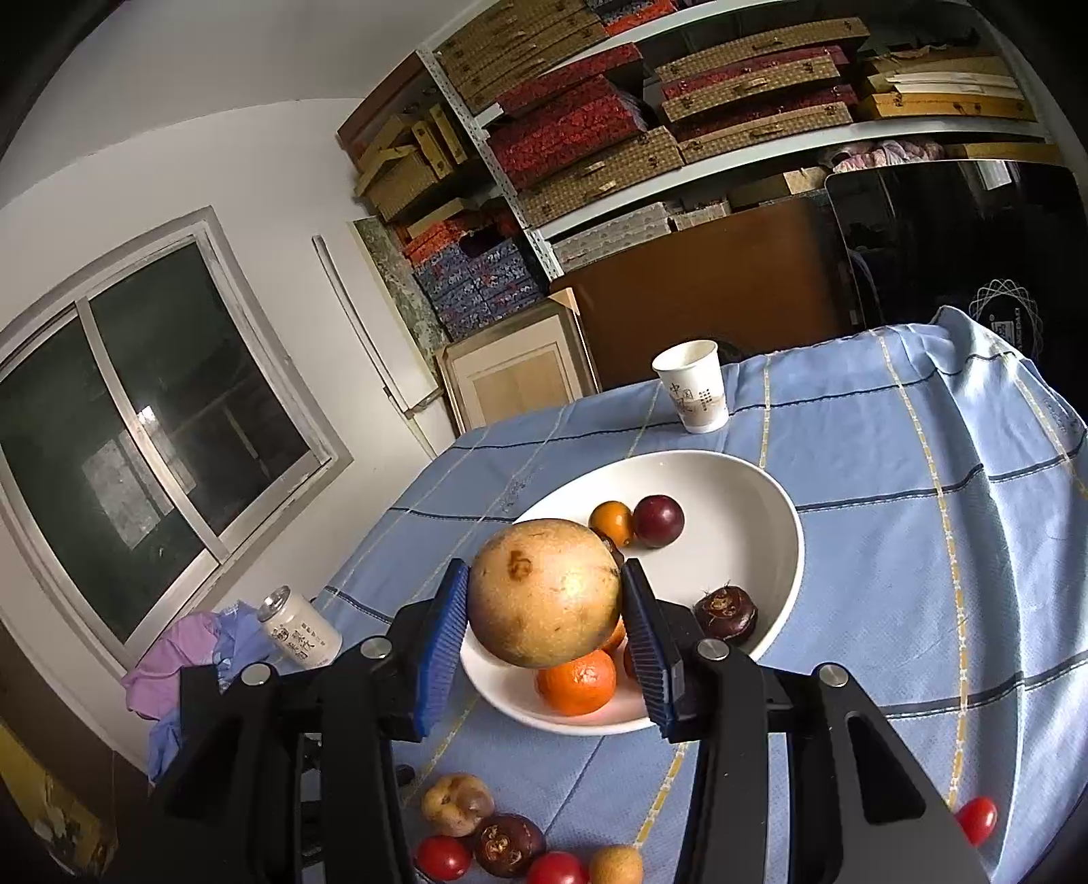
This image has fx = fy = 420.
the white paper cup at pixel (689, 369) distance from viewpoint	15.2 in.
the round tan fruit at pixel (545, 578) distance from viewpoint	4.1 in.
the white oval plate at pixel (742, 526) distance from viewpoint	11.1 in.
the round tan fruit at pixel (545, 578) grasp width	1.6 in.
